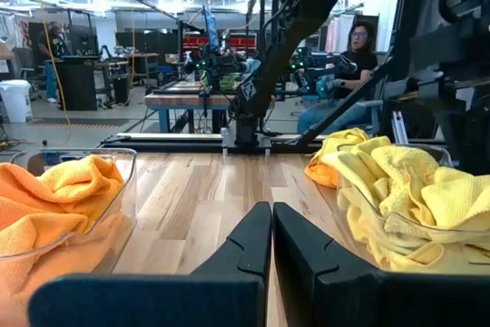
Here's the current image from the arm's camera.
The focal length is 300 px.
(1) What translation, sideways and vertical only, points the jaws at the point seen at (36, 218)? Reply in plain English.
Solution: Shift it 8.5 inches to the left and 3.5 inches down.
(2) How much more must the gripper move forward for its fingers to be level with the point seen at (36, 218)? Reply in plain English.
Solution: 6.0 inches from the fingertips.
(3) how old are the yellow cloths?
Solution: I can't tell their age from a photo.
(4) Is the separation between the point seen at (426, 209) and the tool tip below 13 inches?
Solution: Yes.
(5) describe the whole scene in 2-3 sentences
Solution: The view is from a gripper over a wood-look table, with clear containers of orange and yellow cloths on either side. Behind it are robot arms, another worktable and a seated person with long dark hair. The room looks like a workshop or lab with bright overhead lights.
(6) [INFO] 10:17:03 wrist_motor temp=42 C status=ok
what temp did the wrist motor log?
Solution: It logged 42 C.
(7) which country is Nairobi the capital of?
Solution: Kenya
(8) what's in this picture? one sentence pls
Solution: A dark gripper points across a wood-look tabletop between two clear containers of cloths, orange on the left and yellow on the right, with a workshop behind.
